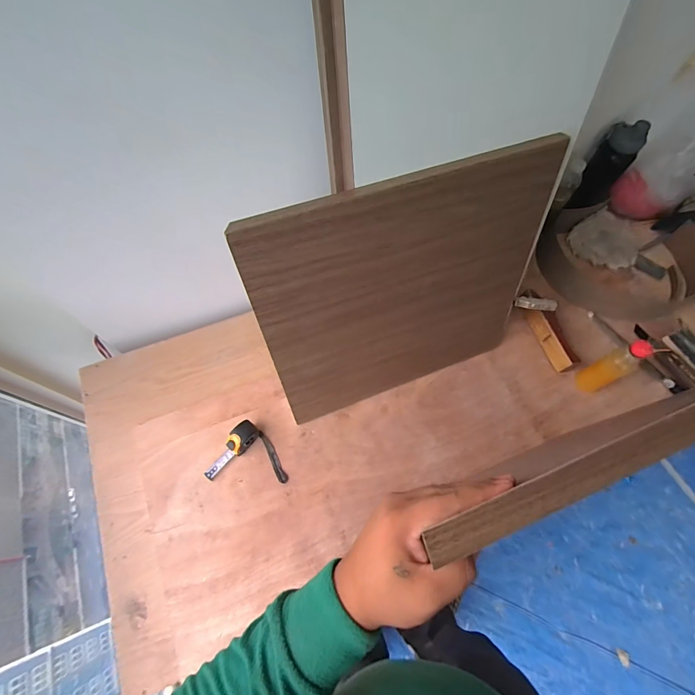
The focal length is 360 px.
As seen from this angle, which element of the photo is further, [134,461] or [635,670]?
[635,670]

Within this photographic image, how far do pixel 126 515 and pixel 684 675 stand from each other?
1.562 meters

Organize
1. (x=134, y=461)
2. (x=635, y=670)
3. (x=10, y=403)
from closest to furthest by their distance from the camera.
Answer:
(x=134, y=461), (x=10, y=403), (x=635, y=670)

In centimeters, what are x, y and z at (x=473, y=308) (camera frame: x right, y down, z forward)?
(23.5, -7.3, 67.7)

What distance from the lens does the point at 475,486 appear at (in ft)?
0.877

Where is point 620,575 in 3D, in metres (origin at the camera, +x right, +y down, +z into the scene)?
(0.878, 0.731, 1.168)

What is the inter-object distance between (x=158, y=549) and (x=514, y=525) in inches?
24.78

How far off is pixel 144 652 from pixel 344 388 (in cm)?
53.7

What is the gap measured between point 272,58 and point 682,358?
1.157 metres

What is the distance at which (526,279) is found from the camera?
89.5cm

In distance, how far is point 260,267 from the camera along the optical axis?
44.1 centimetres

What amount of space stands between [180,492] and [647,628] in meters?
1.421

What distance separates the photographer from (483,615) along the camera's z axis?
112.5 cm

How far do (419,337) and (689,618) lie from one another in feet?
4.295

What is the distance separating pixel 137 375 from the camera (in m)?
0.788

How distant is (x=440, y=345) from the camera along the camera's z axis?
0.731 m

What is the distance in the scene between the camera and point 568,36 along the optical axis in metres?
0.449

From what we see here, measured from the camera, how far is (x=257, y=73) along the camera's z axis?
89.7cm

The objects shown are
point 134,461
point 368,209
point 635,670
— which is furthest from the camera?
point 635,670

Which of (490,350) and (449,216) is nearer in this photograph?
(449,216)

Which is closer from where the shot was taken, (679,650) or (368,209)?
(368,209)

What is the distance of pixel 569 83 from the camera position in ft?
1.560

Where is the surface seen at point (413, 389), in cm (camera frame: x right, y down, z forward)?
(13.8, 8.8, 76.8)
